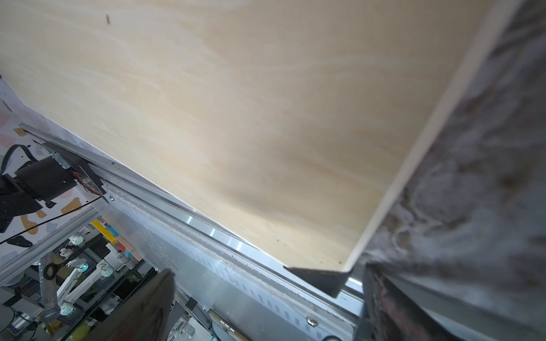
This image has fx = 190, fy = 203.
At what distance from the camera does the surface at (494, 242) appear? 58 mm
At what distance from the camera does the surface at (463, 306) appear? 76 mm
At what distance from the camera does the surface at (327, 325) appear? 155 mm
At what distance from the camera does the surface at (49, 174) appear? 331 mm
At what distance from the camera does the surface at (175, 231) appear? 237 mm
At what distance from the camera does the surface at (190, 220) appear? 193 mm
